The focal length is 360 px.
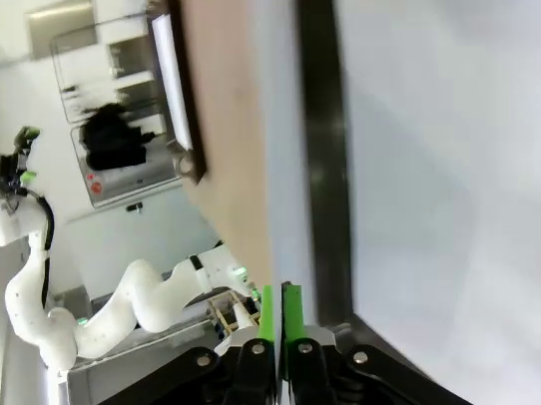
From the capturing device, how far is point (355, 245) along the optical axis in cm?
29.0

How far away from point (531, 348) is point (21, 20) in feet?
15.90

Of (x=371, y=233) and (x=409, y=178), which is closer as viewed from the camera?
(x=409, y=178)

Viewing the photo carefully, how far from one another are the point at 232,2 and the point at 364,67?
236 millimetres

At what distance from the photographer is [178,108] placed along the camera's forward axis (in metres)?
0.78

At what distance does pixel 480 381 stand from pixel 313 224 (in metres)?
0.18

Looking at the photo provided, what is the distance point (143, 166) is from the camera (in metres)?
4.46

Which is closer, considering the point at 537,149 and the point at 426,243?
the point at 537,149

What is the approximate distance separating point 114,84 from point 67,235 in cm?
208.9

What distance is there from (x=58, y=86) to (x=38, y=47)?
1.862 feet

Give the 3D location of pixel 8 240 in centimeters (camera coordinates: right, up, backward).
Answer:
(-63.9, -9.4, -71.0)

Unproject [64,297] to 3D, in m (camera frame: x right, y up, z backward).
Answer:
(-3.033, -1.400, -4.569)

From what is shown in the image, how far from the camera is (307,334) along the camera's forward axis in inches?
4.84

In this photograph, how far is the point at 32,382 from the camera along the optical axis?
263.6 cm

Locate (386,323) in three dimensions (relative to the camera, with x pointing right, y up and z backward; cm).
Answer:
(9.7, -10.2, -27.9)

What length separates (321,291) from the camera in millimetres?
329

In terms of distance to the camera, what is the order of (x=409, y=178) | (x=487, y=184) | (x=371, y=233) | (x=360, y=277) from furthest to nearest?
(x=360, y=277) > (x=371, y=233) > (x=409, y=178) > (x=487, y=184)

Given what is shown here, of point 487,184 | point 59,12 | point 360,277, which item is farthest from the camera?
point 59,12

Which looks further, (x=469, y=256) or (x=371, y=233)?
(x=371, y=233)

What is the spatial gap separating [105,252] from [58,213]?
86.2 cm

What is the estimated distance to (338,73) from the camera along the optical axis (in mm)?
234

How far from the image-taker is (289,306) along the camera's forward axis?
0.14 m

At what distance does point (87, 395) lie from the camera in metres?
3.29
